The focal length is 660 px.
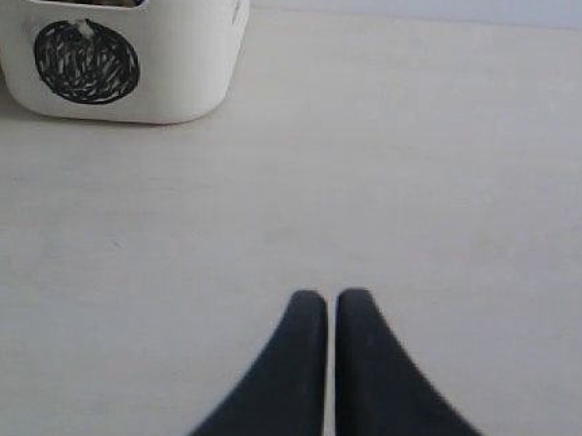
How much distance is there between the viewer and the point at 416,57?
57.9cm

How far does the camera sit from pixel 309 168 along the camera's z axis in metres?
0.449

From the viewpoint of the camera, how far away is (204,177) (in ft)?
1.438

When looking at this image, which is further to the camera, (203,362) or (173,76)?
(173,76)

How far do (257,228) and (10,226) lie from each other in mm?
140

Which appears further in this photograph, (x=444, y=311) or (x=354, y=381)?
(x=444, y=311)

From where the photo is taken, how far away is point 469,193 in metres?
0.431

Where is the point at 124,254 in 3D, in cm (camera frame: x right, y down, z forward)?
(-9.2, 2.0, 38.3)

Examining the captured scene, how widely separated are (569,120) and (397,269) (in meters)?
0.227

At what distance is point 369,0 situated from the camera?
0.634m

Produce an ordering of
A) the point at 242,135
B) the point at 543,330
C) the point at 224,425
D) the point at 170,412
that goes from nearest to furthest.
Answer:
the point at 224,425 → the point at 170,412 → the point at 543,330 → the point at 242,135

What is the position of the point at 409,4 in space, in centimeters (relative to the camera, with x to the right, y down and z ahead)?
(11.6, -20.9, 63.3)

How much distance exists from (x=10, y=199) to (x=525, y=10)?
0.486 metres

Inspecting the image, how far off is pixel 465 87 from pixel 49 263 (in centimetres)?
34.8

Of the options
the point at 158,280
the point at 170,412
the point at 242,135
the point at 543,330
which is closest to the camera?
the point at 170,412

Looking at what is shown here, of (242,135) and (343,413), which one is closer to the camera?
(343,413)

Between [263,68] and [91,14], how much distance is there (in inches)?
6.71

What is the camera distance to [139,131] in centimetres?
47.5

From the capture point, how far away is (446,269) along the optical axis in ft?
1.242

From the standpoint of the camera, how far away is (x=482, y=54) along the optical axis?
58.9 cm

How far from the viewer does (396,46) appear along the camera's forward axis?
594 millimetres

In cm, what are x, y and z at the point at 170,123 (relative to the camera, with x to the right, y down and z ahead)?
(-8.5, -6.8, 47.8)

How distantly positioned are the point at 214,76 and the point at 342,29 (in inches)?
7.78
